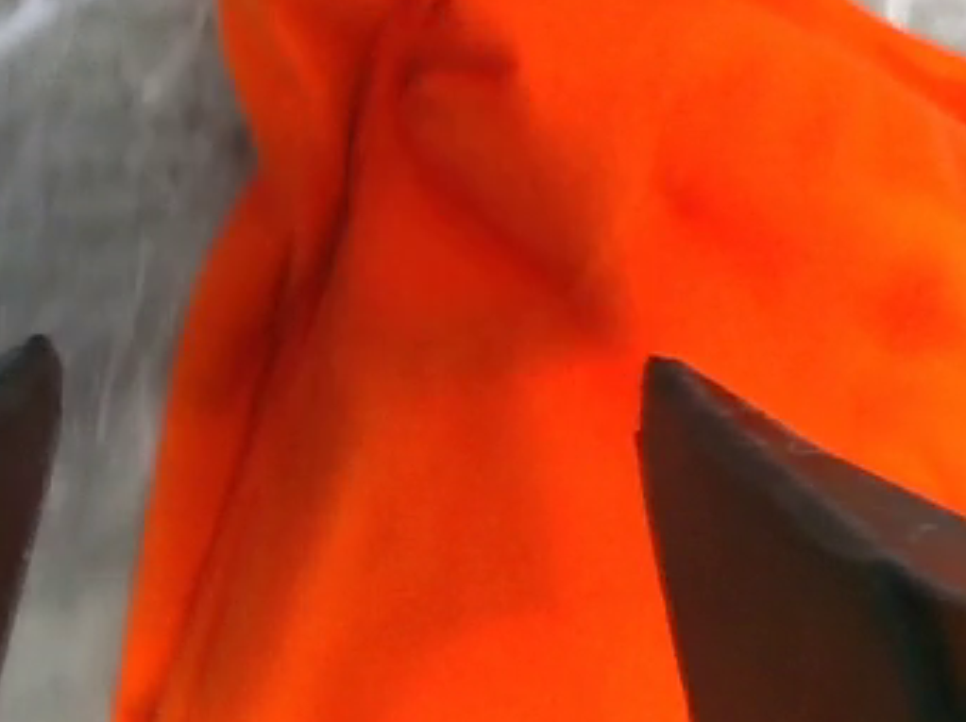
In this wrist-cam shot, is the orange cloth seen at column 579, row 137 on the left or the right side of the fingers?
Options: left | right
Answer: right
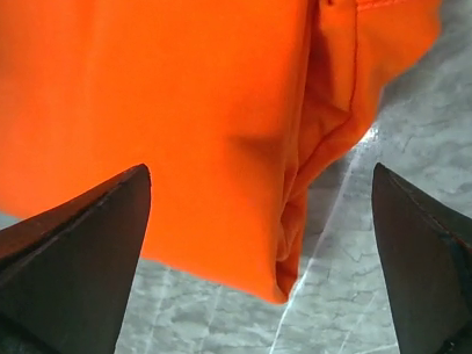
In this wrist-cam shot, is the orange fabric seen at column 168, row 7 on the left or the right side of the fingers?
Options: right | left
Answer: left
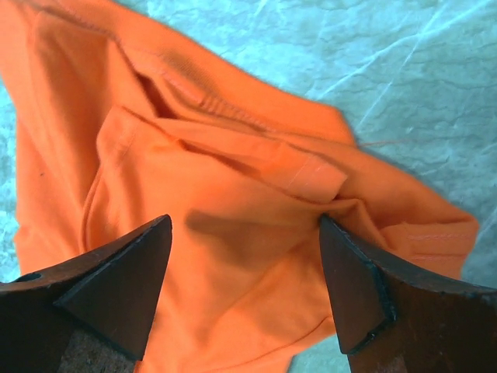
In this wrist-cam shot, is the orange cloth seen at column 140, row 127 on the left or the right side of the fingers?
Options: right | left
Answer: left
